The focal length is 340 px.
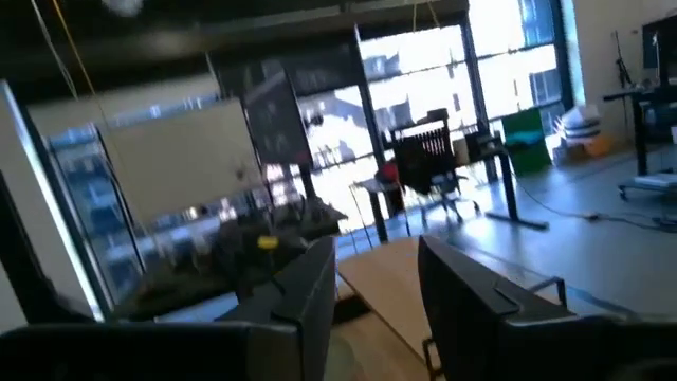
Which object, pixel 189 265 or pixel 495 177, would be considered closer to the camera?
pixel 189 265

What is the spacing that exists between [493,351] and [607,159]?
5510 millimetres

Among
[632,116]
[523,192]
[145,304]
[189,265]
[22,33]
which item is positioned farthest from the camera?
[632,116]

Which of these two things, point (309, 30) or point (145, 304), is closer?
point (145, 304)

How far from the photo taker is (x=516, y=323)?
5.7cm

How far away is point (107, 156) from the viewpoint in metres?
2.939

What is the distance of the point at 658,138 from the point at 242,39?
439.6 cm

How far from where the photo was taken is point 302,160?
1197mm

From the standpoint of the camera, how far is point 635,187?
3070 mm

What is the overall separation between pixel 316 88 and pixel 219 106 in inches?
42.60

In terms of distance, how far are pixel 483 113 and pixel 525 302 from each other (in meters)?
4.430

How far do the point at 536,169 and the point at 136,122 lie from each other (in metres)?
4.610

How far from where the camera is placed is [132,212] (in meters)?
2.927

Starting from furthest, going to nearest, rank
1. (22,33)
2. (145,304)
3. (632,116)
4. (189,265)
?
1. (632,116)
2. (22,33)
3. (189,265)
4. (145,304)

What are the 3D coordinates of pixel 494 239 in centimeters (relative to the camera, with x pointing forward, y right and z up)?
(305.2, 132.6, -43.2)

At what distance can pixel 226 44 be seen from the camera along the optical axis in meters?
3.258

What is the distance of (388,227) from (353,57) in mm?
1804

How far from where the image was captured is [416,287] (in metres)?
0.555

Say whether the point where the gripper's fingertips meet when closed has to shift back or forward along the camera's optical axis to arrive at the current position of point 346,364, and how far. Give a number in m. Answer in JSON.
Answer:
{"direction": "forward", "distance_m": 0.530}

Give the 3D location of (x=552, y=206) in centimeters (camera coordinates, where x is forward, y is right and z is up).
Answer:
(339.4, 205.8, -15.6)

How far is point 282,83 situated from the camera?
1.177m

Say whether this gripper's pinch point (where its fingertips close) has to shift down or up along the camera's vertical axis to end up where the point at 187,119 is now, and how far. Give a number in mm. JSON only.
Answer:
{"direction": "up", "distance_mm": 620}

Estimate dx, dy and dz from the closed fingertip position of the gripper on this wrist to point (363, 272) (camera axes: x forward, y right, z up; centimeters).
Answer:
(55.0, 2.4, -13.7)

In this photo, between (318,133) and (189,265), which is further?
(318,133)

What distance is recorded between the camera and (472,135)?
9.740 feet

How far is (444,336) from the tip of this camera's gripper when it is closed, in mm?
34

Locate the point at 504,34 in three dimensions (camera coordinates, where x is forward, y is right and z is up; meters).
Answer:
(4.041, 1.877, 1.859)
